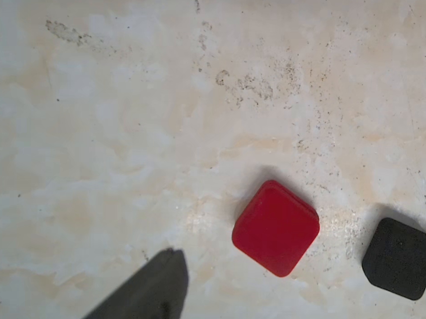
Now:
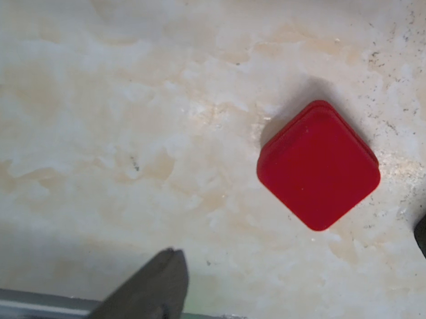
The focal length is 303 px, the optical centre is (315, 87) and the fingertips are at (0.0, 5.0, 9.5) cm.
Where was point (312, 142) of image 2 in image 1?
[266, 210]
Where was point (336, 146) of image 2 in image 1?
[283, 209]
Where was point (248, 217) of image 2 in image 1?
[233, 281]
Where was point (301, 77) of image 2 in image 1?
[255, 167]
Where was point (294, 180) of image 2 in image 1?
[259, 242]
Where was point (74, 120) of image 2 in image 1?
[101, 231]
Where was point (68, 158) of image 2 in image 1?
[97, 261]
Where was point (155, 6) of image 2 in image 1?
[153, 143]
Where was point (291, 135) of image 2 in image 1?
[251, 208]
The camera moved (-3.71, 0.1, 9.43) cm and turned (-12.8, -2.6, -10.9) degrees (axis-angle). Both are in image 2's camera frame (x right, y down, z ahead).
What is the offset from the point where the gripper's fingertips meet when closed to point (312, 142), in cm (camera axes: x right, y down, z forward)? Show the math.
In image 1: (266, 210)
Lens distortion: small
Corrected for the turn = (266, 210) rotated by (12.8, 2.6, 10.9) degrees = (268, 127)
Shift in x = 268 - 312 = -44 px
Pixels from centre = 268 - 315 = -47 px
Depth = (focal length * move right - pixels from centre * move ahead) / shift = (303 * (-3.71) - (-47) * 9.43) / (-44) = (-1124.13 - (-443.21)) / (-44) = -680.92 / (-44) = 15.5 cm
Right of the camera ~ -0.2 cm
Down from the camera ~ 2.6 cm
Offset = (right, down, depth) - fingertips = (-0.2, 2.6, 15.5) - (0.0, 5.0, 9.5) = (-0.2, -2.4, 6.0) cm
If I closed now, would that point be between the fingertips? no
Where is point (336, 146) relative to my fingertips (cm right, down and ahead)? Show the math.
In image 1: (283, 209)
Lens distortion: small
Corrected for the turn = (283, 209) rotated by (12.8, 2.6, 10.9) degrees = (283, 129)
Shift in x = 283 - 336 = -53 px
Pixels from centre = 283 - 315 = -32 px
Depth = (focal length * move right - pixels from centre * move ahead) / shift = (303 * (-3.71) - (-32) * 9.43) / (-53) = (-1124.13 - (-301.76)) / (-53) = -822.37 / (-53) = 15.5 cm
Right of the camera ~ 1.1 cm
Down from the camera ~ 2.8 cm
Offset = (right, down, depth) - fingertips = (1.1, 2.8, 15.5) - (0.0, 5.0, 9.5) = (1.1, -2.2, 6.0) cm
If I closed now, would that point be between the fingertips? no
